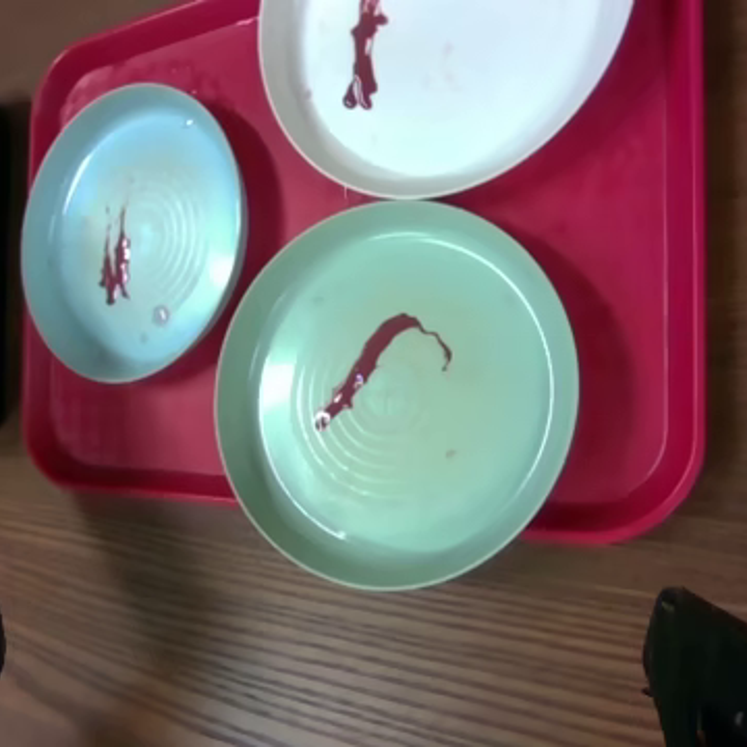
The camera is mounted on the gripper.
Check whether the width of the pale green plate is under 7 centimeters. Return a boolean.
false
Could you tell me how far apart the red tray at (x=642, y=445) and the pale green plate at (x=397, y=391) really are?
11.2 centimeters
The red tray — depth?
29.0 centimeters
